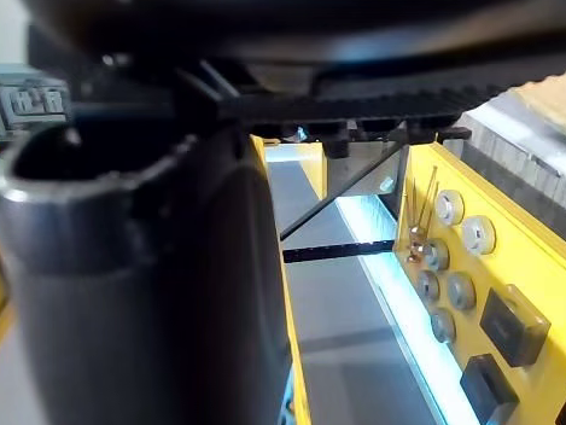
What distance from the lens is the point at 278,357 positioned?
2.99 inches

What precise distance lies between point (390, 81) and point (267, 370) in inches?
2.21

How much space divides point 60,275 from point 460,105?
70 mm

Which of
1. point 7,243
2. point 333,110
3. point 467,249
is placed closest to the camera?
point 7,243

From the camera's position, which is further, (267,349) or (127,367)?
(267,349)

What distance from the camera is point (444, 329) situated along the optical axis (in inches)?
34.53

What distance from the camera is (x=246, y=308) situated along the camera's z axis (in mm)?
62

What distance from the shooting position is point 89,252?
0.146 ft

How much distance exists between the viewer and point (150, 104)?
0.189ft

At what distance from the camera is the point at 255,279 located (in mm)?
64

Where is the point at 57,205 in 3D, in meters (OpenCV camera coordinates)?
(-0.025, -0.001, 0.043)

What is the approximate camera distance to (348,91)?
0.062 meters

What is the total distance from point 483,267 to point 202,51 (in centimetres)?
86.0

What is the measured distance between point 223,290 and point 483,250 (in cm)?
84.0

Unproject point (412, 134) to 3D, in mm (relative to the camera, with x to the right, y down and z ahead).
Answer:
(37, -22, 99)

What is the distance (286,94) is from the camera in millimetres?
64

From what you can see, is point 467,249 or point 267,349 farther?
point 467,249

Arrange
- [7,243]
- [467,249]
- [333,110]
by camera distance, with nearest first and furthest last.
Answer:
[7,243] < [333,110] < [467,249]

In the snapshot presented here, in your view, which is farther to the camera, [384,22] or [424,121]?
[424,121]

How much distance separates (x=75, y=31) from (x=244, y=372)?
0.191 feet

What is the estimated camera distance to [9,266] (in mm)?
46

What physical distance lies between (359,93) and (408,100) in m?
0.010

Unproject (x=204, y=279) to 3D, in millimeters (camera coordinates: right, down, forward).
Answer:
(-11, 9, 52)
